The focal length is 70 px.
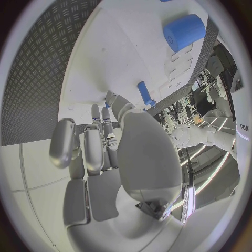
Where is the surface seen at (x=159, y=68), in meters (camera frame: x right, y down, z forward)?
(0.080, -0.101, 0.122)

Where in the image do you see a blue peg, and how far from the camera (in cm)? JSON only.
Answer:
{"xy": [143, 93], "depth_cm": 12.8}

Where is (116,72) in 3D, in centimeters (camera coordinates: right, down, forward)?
(-1.0, -6.6, 9.6)

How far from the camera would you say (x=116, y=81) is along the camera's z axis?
114mm

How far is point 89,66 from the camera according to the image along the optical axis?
0.069 m

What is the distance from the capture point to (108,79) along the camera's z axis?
103mm

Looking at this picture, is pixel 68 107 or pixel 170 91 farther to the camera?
pixel 170 91

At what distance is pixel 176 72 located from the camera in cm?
12.3

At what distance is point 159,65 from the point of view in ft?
0.385

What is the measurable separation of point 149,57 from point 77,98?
0.467 ft

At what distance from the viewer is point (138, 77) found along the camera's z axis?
124mm

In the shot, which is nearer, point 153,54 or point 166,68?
point 153,54

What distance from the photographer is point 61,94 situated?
0.279 feet

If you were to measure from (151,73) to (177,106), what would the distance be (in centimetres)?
80.1

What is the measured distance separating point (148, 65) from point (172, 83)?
144mm

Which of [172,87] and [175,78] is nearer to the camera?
[175,78]

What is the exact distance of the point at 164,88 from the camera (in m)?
0.207

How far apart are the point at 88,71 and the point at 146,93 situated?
0.342 ft
